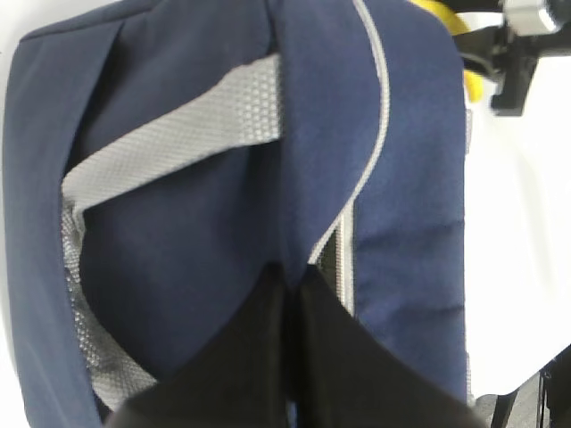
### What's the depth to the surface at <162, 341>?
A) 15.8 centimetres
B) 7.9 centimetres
A)

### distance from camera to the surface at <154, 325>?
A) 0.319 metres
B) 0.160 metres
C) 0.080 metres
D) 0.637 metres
B)

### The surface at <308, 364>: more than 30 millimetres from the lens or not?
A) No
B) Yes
B)

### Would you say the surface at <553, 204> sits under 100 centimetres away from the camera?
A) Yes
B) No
A)

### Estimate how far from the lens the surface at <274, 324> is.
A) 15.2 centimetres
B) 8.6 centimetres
B)

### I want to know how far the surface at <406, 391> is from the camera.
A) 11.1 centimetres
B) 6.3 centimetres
B)

